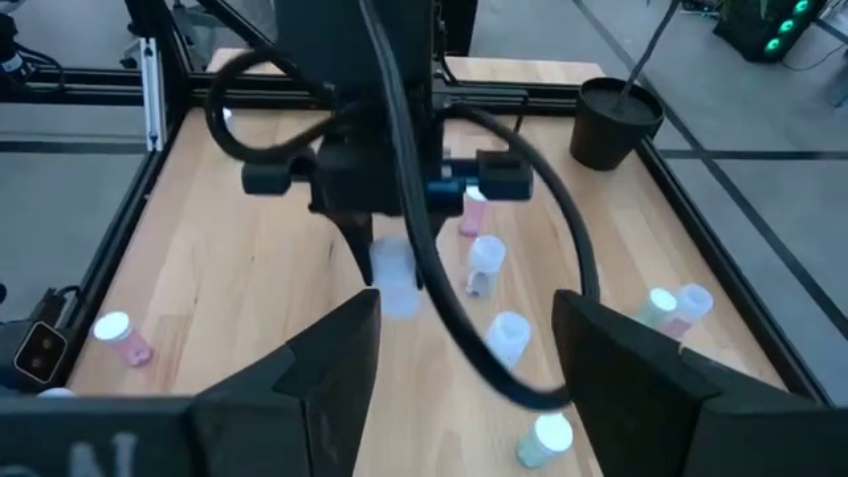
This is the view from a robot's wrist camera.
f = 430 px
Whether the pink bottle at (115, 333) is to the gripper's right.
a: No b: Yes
a
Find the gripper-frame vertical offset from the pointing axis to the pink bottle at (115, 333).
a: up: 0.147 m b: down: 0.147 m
b
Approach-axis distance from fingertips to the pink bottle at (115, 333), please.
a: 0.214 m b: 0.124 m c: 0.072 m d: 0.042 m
a
